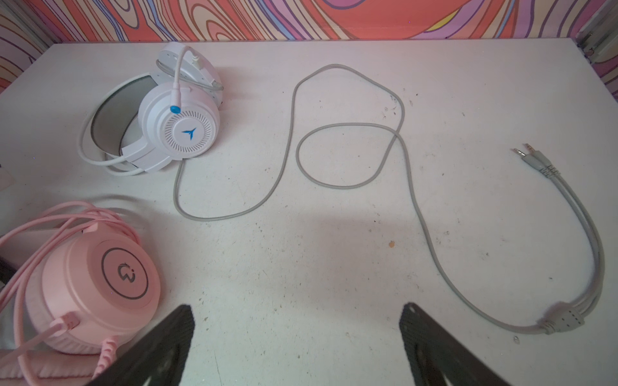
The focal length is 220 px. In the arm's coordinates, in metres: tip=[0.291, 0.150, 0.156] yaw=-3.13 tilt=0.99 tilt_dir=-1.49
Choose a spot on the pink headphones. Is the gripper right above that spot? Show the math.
Pink headphones: pixel (87, 286)
Where the gripper would land: (309, 321)
Error right in the image ≈ -0.184 m
Error up in the image ≈ 0.024 m
Image right, in the arm's axes = (cos(yaw), sin(yaw)) = (cos(-3.13), sin(-3.13)) = (-1.000, -0.012)
Image up, in the arm's axes = (-sin(yaw), cos(yaw)) = (0.012, -1.000)
Move = error right · image right + error up · image up = -0.184 · (-1.000, -0.012) + 0.024 · (0.012, -1.000) = (0.184, -0.022) m
Goal = tip + move = (0.291, 0.150) + (0.184, -0.022) = (0.475, 0.128) m
Distance to move = √(0.184² + (-0.022)²) = 0.185 m
Lined up (within 0.02 m)? 0.185 ≥ 0.02, so no
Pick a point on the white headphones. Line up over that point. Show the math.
White headphones: pixel (172, 106)
Where the gripper would land: (309, 321)
Error right in the image ≈ -0.142 m
Error up in the image ≈ 0.197 m
Image right, in the arm's axes = (cos(yaw), sin(yaw)) = (cos(-3.13), sin(-3.13)) = (-1.000, -0.012)
Image up, in the arm's axes = (-sin(yaw), cos(yaw)) = (0.012, -1.000)
Move = error right · image right + error up · image up = -0.142 · (-1.000, -0.012) + 0.197 · (0.012, -1.000) = (0.144, -0.195) m
Goal = tip + move = (0.291, 0.150) + (0.144, -0.195) = (0.435, -0.045) m
Distance to move = √(0.144² + (-0.195)²) = 0.242 m
Lined up to begin with (within 0.02 m)? 0.242 ≥ 0.02, so no
